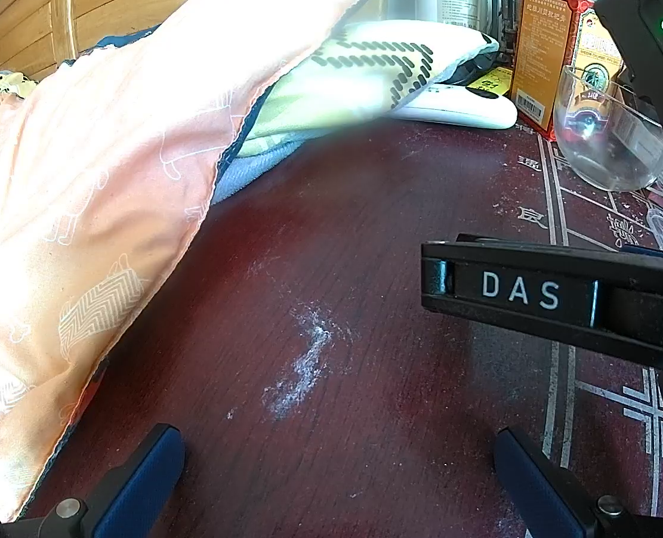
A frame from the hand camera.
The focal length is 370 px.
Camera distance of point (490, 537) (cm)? 8 cm
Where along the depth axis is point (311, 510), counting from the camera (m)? 0.09 m
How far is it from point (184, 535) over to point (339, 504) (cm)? 5 cm
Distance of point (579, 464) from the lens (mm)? 96 mm
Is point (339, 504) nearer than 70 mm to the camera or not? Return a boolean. False
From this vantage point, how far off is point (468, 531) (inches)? 3 in
